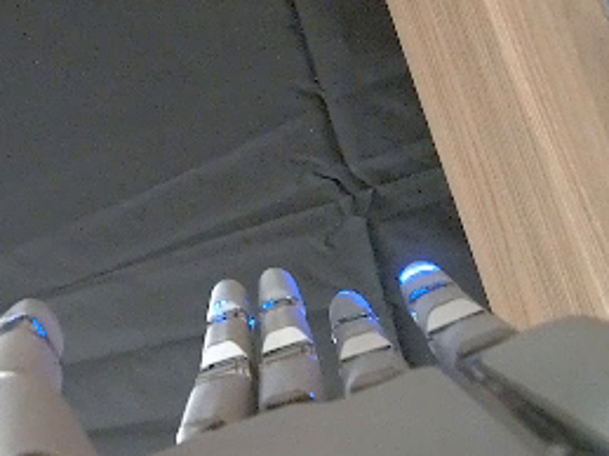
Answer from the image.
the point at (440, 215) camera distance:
61 cm.
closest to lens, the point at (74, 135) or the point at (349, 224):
The point at (349, 224).
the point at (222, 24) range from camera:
71 cm.
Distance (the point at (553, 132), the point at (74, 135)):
61 cm.
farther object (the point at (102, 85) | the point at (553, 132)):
The point at (102, 85).
